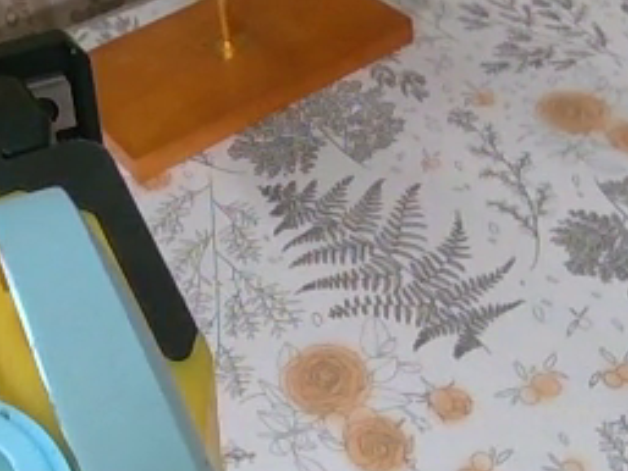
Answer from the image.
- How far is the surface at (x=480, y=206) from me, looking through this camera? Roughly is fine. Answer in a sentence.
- It's roughly 532 mm from the lens.
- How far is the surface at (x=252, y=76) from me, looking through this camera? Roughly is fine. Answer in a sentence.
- It's roughly 600 mm from the lens.
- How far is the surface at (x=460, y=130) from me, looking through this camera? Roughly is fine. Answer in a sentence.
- It's roughly 575 mm from the lens.
